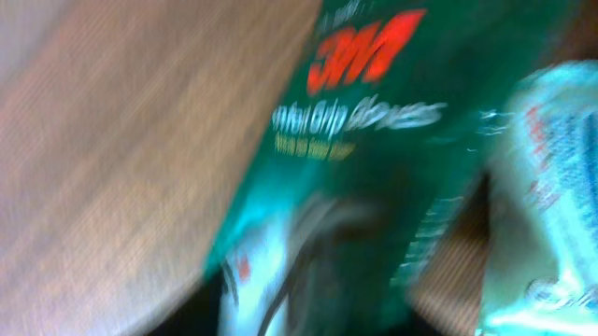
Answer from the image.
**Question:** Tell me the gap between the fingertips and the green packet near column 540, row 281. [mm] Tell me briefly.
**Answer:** It's 96 millimetres.

